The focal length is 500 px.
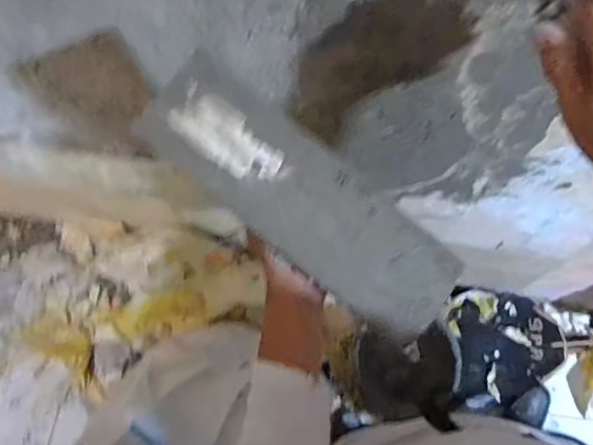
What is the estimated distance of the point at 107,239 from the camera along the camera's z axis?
1469 millimetres

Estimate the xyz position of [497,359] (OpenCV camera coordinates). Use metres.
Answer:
(0.553, 0.376, 1.350)

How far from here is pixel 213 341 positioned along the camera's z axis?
3.677 ft

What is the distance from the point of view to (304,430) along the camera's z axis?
0.439m

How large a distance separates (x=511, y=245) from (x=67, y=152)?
946 millimetres

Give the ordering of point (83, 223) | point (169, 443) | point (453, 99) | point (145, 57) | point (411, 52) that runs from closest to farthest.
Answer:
point (411, 52)
point (453, 99)
point (145, 57)
point (169, 443)
point (83, 223)

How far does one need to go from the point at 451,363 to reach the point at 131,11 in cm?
109.5

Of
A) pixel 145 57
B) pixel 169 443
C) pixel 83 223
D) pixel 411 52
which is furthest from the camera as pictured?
pixel 83 223

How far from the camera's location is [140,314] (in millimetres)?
1375

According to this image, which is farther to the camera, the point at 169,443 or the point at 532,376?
the point at 532,376

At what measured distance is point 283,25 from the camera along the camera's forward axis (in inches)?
22.29

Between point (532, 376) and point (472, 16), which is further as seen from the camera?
point (532, 376)

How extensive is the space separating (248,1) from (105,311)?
1190 millimetres

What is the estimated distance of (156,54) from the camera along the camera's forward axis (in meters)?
0.681

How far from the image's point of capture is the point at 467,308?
4.502 feet

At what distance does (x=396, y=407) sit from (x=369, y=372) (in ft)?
0.370

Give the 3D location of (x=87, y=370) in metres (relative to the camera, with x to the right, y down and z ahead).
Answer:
(-0.581, 0.414, 1.450)

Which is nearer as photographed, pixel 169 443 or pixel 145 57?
pixel 145 57

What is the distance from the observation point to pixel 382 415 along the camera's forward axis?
1.327 meters

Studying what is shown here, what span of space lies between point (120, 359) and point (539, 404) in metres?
1.164

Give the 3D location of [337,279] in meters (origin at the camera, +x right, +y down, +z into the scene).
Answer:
(0.037, 0.051, 0.450)

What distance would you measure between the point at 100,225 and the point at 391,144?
1.014m

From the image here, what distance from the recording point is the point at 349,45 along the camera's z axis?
22.44 inches
